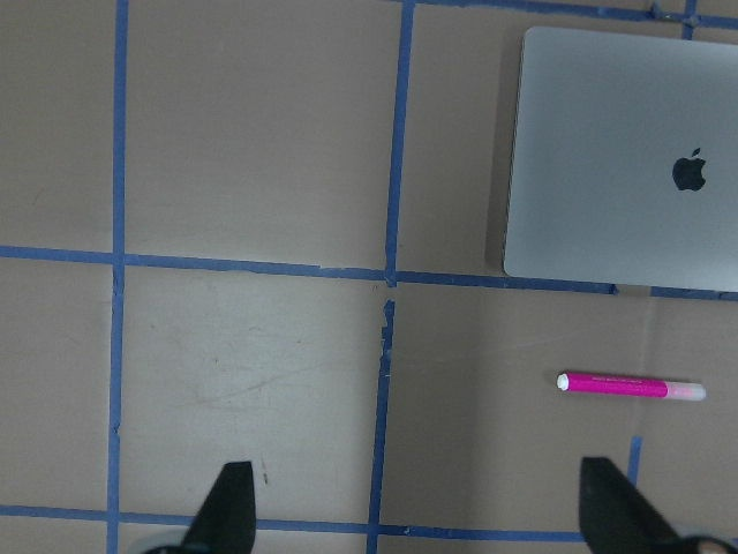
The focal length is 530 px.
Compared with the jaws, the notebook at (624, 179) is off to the right.
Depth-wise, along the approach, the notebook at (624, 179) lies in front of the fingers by 12.6in.
